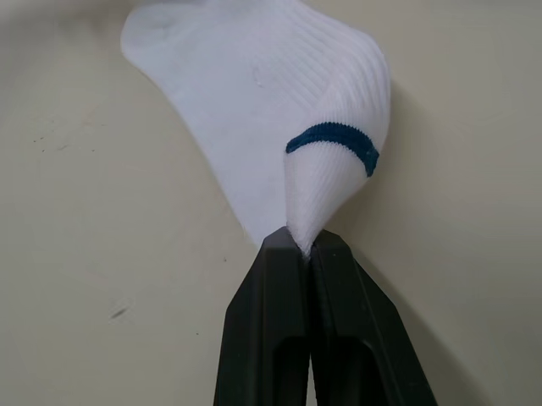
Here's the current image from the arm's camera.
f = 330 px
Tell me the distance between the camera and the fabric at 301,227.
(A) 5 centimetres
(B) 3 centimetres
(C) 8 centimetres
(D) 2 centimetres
C
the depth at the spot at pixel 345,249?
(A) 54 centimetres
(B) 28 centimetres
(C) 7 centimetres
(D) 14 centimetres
C
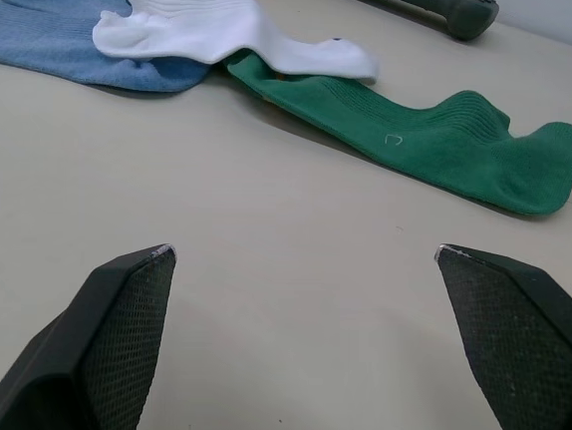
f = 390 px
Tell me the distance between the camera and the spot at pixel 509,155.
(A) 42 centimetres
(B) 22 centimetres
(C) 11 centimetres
B
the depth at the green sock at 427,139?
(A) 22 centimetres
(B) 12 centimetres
A
